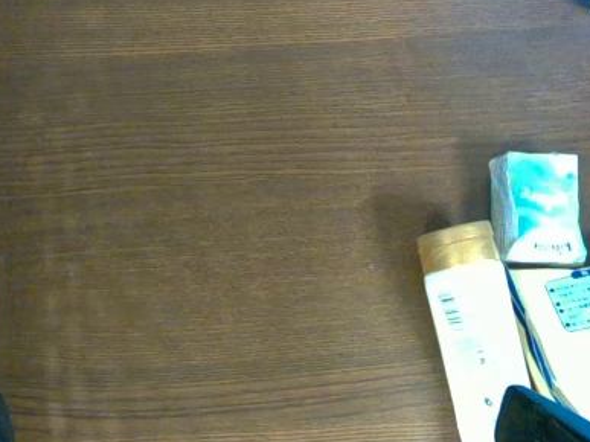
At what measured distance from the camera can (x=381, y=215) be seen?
0.365m

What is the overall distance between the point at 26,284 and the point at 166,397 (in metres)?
0.131

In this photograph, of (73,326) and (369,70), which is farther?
(369,70)

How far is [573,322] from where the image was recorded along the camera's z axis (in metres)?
0.315

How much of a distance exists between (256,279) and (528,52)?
270mm

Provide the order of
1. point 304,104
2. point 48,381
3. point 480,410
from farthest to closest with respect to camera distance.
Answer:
1. point 304,104
2. point 48,381
3. point 480,410

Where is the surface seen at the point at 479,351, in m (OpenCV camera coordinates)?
(0.112, 0.080, 0.308)

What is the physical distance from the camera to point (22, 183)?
1.173ft

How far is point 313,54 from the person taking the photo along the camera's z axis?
0.388m

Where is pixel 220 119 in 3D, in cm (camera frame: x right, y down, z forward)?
(-5.7, -7.6, 37.4)

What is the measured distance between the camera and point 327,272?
0.355 meters

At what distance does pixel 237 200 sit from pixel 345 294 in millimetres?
103

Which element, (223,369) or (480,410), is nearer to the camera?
(480,410)

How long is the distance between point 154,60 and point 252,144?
0.103m

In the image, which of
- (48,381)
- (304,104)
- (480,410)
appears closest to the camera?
(480,410)

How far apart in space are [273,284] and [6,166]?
0.220 metres

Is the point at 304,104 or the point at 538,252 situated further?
the point at 304,104

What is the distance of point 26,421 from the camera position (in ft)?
1.062

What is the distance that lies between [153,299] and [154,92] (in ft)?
0.519

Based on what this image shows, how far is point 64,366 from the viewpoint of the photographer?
0.333m

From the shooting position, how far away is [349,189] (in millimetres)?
368

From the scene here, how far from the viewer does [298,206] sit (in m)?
0.363

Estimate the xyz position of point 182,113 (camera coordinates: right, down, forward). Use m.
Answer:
(-0.086, -0.081, 0.374)
